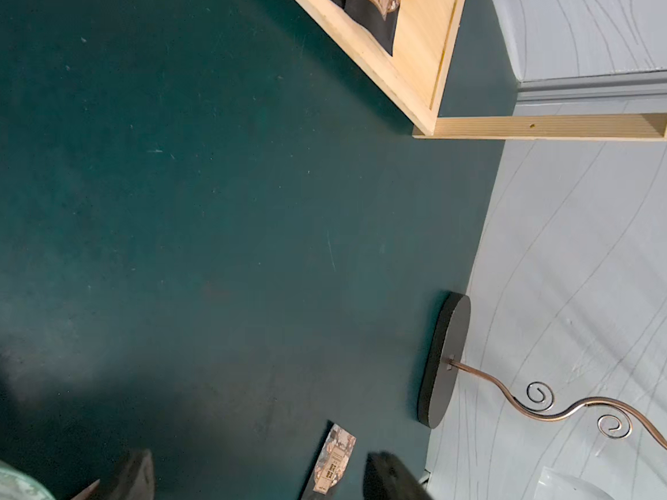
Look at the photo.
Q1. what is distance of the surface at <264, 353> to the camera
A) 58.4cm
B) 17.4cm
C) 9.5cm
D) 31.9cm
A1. D

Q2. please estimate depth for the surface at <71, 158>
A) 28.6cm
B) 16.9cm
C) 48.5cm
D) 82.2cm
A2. B

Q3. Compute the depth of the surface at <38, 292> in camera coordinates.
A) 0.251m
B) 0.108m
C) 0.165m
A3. C

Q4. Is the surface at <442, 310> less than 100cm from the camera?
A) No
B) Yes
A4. B

